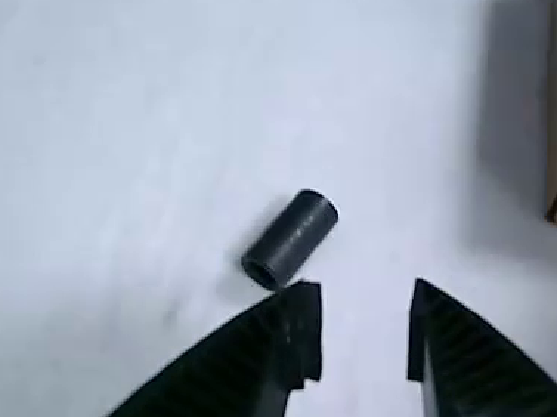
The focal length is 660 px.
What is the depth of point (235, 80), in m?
0.286
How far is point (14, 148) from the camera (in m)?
0.253
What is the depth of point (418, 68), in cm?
30.0
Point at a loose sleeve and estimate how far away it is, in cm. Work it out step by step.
Location: (287, 238)
Edges: (255, 282), (325, 196)
Span in the image = √((325 − 255)² + (282 − 196)²) = 111 px
Actual span ≈ 3.8 cm
Distance = focal length × actual span ÷ span in the image = 660 × 3.8 ÷ 111 = 22.6 cm
